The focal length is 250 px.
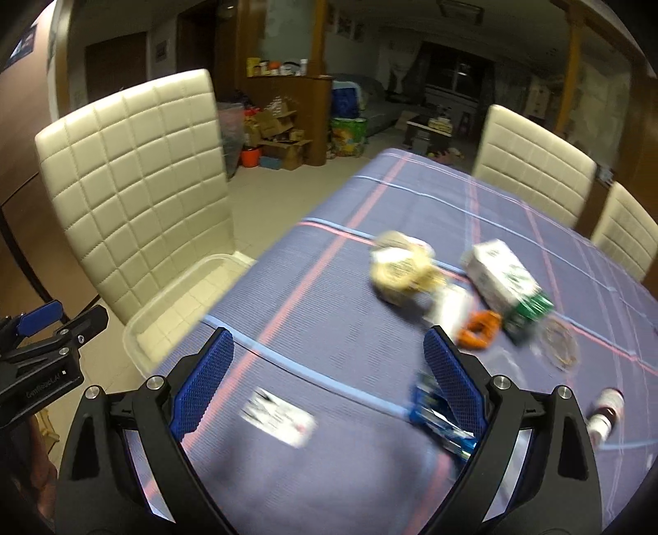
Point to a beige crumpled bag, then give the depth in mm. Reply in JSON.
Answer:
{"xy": [401, 268], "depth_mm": 211}

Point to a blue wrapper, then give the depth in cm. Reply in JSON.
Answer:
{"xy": [435, 416], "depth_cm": 13.1}

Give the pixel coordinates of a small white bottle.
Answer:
(605,414)

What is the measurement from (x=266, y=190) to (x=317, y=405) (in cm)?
192.5

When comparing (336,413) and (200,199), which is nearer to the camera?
(336,413)

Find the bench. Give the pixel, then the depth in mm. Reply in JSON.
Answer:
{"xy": [329, 321], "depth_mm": 203}

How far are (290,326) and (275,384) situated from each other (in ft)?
0.17

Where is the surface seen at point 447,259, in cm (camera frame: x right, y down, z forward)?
(13.9, -0.5, 27.3)

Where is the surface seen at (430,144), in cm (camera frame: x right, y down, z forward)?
(129.3, -150.1, 276.4)

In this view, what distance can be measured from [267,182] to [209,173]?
1.59 metres

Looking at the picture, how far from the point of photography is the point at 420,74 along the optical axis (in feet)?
13.73

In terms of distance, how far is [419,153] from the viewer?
2.86 metres

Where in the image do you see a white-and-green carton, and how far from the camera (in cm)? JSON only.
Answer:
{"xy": [508, 283], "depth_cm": 20.0}

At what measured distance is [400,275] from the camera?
8.09 inches

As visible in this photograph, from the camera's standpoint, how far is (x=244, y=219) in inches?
63.15

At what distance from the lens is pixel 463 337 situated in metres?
0.18

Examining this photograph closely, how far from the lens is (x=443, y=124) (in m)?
2.63

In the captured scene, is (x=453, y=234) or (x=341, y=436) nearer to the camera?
(x=341, y=436)

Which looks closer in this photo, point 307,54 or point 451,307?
point 451,307

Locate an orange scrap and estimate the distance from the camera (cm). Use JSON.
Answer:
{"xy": [479, 329], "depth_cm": 19.7}

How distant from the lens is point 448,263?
268 mm

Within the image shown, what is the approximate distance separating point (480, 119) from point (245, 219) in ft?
17.94

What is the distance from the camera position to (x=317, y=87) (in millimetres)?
1768
